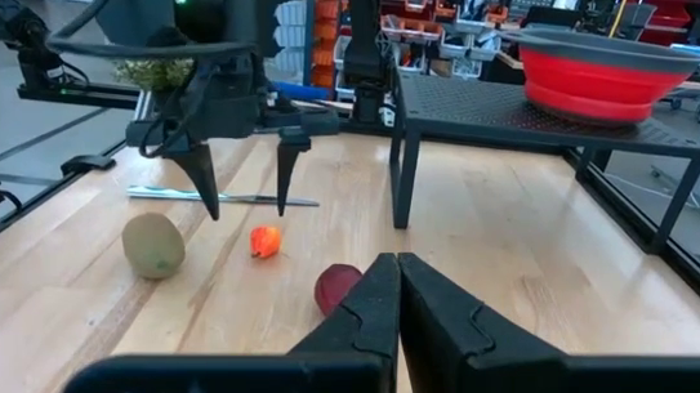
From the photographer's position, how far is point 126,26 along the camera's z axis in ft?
0.897

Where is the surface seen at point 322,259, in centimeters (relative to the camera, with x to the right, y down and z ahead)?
(-2.8, 6.5, 42.9)

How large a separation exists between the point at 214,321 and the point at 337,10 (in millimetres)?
2476

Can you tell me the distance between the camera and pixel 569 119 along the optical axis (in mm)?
462

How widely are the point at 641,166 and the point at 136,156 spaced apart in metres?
3.509

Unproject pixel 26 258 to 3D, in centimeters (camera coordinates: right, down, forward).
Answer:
(-30.2, 5.8, 38.7)

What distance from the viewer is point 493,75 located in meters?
2.205

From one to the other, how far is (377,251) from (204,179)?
192mm

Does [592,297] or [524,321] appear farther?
[592,297]

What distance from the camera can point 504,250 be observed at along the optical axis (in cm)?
47.1

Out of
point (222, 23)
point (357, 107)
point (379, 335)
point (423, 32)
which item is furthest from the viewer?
point (423, 32)

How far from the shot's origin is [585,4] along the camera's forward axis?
3842 mm

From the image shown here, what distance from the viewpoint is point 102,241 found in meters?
0.419

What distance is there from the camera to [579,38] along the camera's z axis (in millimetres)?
545

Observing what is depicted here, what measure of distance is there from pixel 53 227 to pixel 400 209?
0.371 metres

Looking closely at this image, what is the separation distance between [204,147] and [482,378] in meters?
0.364

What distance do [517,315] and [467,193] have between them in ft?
0.783

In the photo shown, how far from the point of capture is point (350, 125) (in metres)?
0.757

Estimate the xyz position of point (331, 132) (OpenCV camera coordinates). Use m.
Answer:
(-0.016, -0.056, 0.363)

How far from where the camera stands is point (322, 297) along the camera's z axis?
340 mm

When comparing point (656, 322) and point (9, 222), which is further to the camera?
point (9, 222)

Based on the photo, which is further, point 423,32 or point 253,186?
point 423,32

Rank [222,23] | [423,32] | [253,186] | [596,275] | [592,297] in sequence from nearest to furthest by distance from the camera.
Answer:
1. [222,23]
2. [592,297]
3. [596,275]
4. [253,186]
5. [423,32]
